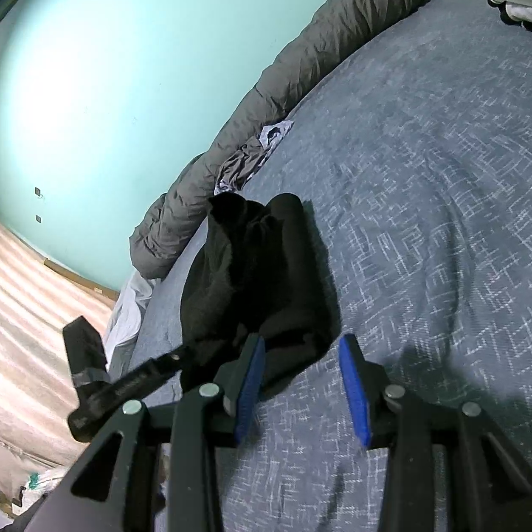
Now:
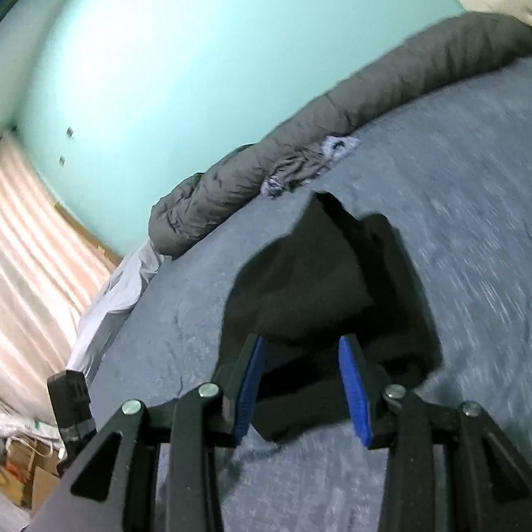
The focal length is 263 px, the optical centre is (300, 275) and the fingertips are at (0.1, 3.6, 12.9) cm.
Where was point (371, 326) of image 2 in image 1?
[264, 307]
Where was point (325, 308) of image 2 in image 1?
[211, 304]
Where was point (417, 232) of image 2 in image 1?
[324, 200]
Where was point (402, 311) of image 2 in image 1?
[293, 285]
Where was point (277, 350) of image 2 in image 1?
[206, 346]
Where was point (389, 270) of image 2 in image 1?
[284, 247]
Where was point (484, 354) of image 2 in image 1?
[379, 311]
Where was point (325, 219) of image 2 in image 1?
[213, 221]
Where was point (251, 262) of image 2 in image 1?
[193, 271]
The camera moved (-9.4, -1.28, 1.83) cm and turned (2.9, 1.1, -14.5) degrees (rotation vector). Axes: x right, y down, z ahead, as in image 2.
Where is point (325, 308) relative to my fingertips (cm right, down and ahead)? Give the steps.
Same point in image 1: (211, 304)
Lens distortion: small
Without the rotation = (211, 304) rotated by (-2.9, -1.1, 14.5) degrees = (199, 293)
Shift in x = 199 - 325 = -126 px
Pixels from centre = 199 - 300 = -101 px
Depth = (focal length * move right - pixels from centre * move ahead) / shift = (263 * (-9.4) - (-101) * 1.83) / (-126) = (-2472.2 - (-184.83)) / (-126) = -2287.37 / (-126) = 18.2 cm
Right of the camera = (x - centre x) * depth / focal length = (325 - 300) * 18.2 / 263 = 1.7 cm
Down from the camera = (y - centre y) * depth / focal length = (308 - 275) * 18.2 / 263 = 2.3 cm
From the fingertips = (right, down, depth) - fingertips = (1.7, 2.3, 18.2) - (0.1, 3.6, 12.9) = (1.6, -1.3, 5.3) cm
Would closing now pinch that exact spot? no
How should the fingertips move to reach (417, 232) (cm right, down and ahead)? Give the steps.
Same point in image 1: (324, 200)
Lens distortion: too large to triangulate
Estimated depth ≈ 28.3 cm
Right of the camera ≈ 13.7 cm
Down from the camera ≈ -5.1 cm
From the fingertips = (right, down, depth) - fingertips = (13.7, -5.1, 28.3) - (0.1, 3.6, 12.9) = (13.6, -8.7, 15.4) cm
Would closing now pinch that exact spot? no
